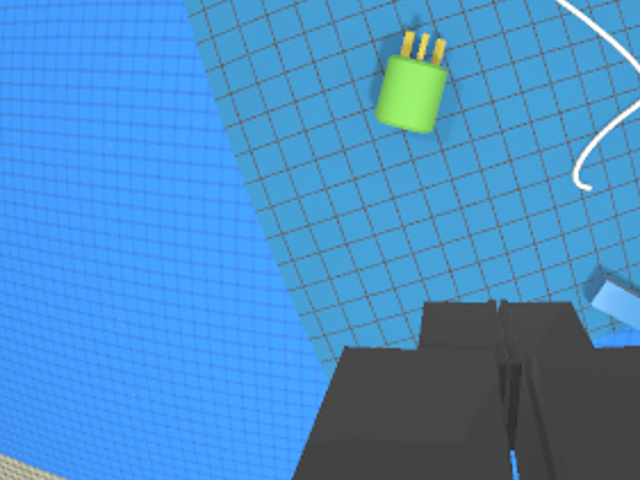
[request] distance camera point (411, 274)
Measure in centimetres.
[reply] I'd say 41.2cm.
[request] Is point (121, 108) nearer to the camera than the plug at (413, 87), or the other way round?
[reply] The plug at (413, 87), by the look of it.
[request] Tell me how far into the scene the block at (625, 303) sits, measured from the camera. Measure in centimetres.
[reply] About 36.9cm.
